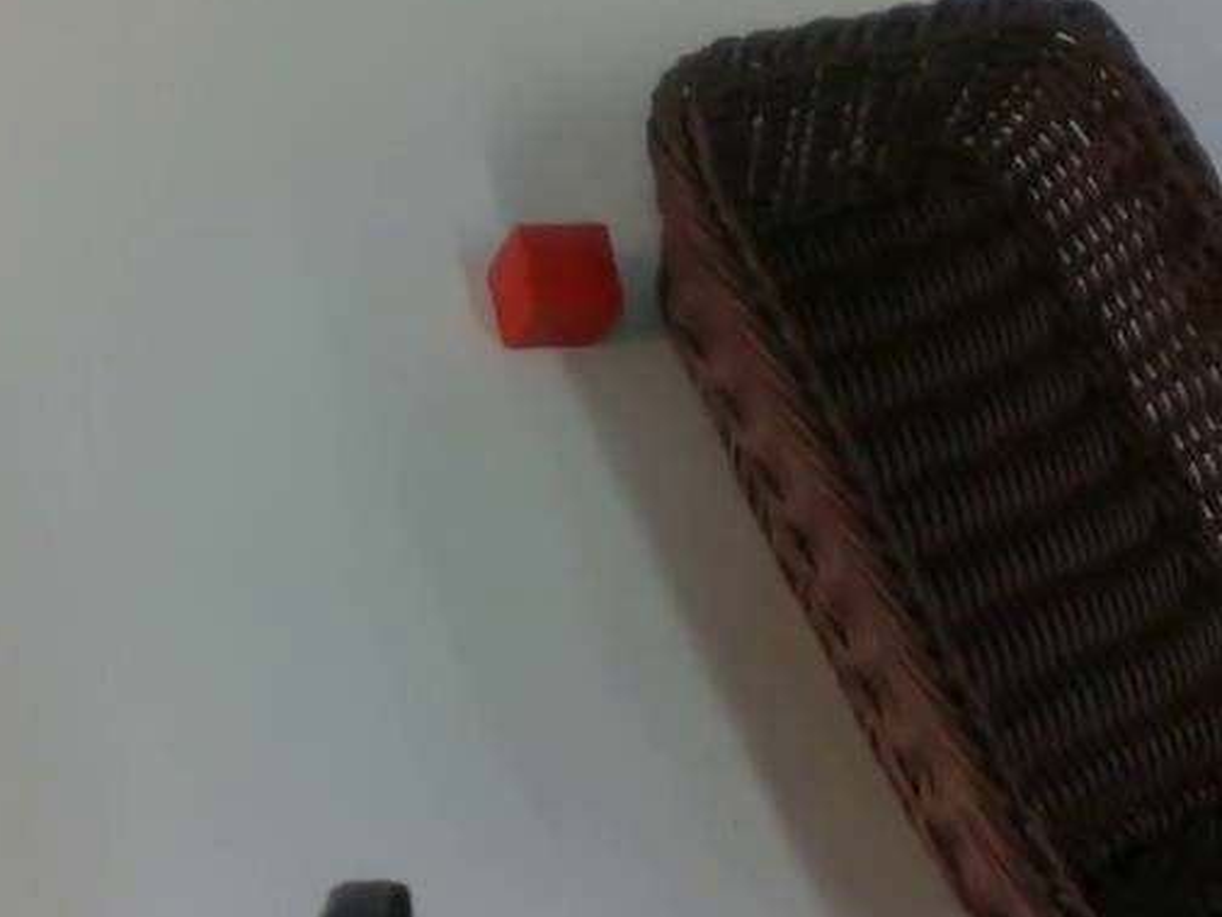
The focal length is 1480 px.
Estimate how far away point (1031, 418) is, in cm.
49.2
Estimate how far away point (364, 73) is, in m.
0.48
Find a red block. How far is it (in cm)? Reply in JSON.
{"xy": [556, 292], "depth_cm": 43.7}
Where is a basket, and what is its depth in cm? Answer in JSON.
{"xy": [944, 214], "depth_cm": 51.1}
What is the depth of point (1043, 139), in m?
0.50
